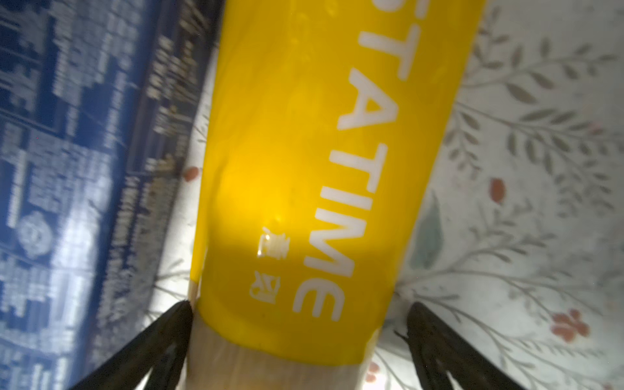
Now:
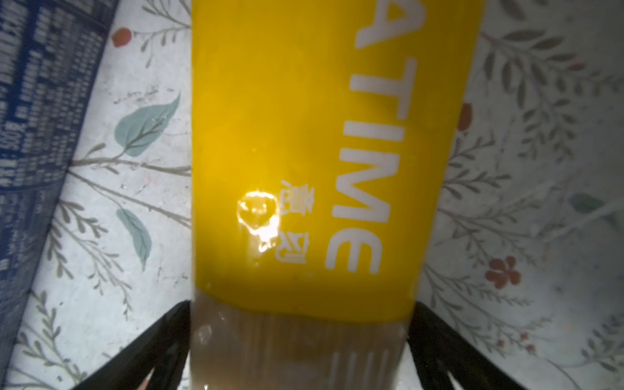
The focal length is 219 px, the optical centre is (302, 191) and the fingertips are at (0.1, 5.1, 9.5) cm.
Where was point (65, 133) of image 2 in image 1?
[153, 259]
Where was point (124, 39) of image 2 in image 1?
[193, 174]
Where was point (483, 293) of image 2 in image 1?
[554, 349]
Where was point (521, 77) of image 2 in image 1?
[544, 149]
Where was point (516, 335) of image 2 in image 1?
[599, 387]
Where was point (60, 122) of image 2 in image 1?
[151, 253]
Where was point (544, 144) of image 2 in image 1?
[582, 202]
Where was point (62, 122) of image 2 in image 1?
[152, 252]
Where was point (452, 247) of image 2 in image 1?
[511, 308]
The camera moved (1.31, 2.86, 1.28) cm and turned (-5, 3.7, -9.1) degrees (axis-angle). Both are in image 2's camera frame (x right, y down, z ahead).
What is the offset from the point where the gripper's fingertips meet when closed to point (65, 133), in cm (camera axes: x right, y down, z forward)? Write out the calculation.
In image 1: (153, 259)
Lens distortion: small, but non-square pixels can throw off triangulation
Estimated depth ≈ 8.1 cm
Right of the camera ≈ -8.9 cm
Down from the camera ≈ -2.0 cm
From the fingertips = (right, down, depth) − fingertips = (-8.9, -2.0, 8.1) − (0.1, 5.1, 9.5) = (-9.0, -7.1, -1.4) cm
Between the fingers? no
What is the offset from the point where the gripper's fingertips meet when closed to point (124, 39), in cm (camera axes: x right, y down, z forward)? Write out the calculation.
In image 1: (193, 174)
Lens distortion: small, but non-square pixels can throw off triangulation
Estimated depth ≈ 8.0 cm
Right of the camera ≈ -6.5 cm
Down from the camera ≈ -5.2 cm
From the fingertips = (right, down, depth) − fingertips = (-6.5, -5.2, 8.0) − (0.1, 5.1, 9.5) = (-6.6, -10.3, -1.5) cm
Between the fingers? no
